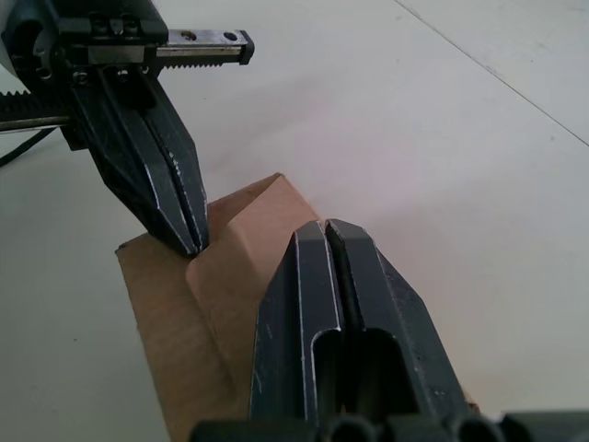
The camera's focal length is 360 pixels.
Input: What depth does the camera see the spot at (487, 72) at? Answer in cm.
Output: 29.2
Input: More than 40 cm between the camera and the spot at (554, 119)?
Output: no
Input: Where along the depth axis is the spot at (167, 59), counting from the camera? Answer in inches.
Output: 5.5
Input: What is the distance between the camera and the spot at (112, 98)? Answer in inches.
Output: 4.8
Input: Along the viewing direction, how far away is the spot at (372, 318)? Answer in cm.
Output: 6.0
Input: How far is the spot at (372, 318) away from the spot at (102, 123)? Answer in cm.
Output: 11.0
